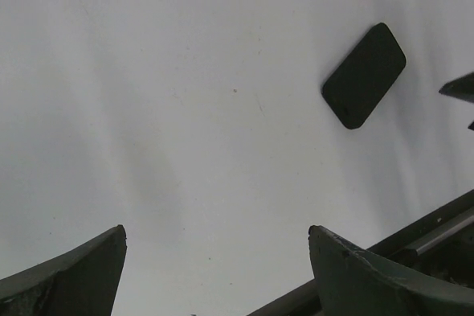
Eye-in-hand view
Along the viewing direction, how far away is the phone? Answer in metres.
0.420
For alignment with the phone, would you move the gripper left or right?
right
